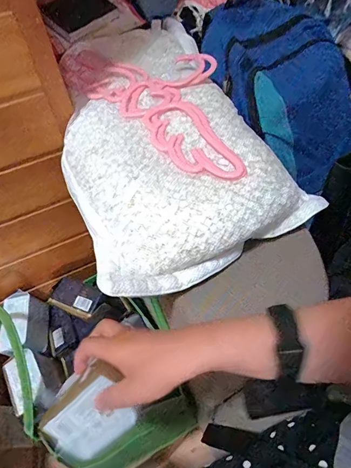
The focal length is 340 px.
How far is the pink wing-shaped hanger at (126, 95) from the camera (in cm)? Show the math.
Endpoints: (71, 48), (244, 176)
True size ≈ 31.9 cm
Size in the image = √((244 − 71)² + (176 − 48)²) = 215 px
Distance = focal length × true size ÷ size in the image = 340 × 31.9 ÷ 215 = 50.4 cm
